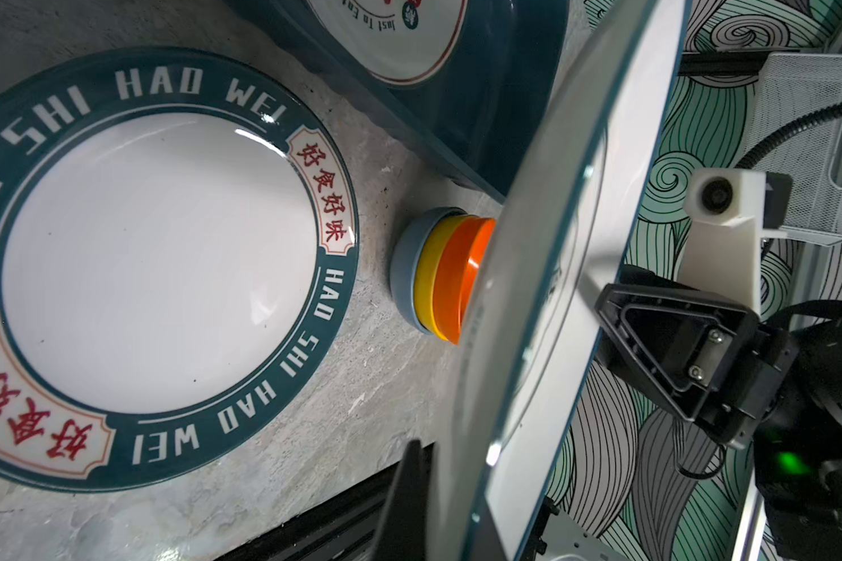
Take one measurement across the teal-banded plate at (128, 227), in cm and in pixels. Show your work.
Real size ≈ 18.2 cm
Edge pixels: (128, 49), (128, 487)
Apparent size = 487 - 49 = 438 px
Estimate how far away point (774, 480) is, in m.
0.254
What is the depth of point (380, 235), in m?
0.342
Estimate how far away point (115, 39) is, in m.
0.169
